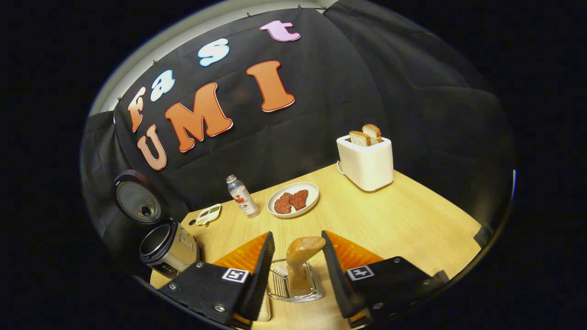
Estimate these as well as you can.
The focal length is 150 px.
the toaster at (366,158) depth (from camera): 14.0 inches
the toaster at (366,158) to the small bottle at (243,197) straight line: 16.7 inches
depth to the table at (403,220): 10.0 inches
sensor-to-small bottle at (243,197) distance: 19.2 inches
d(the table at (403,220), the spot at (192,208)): 43.5 inches
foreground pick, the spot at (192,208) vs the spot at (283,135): the spot at (283,135)
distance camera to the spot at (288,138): 26.1 inches
